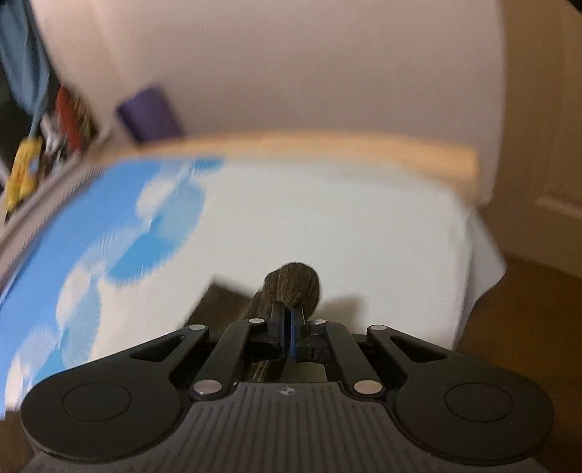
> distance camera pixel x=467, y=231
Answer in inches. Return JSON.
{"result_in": 9.9}
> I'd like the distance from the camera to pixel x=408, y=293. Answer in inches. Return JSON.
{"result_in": 9.2}
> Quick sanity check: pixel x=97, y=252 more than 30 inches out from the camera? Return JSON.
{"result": false}
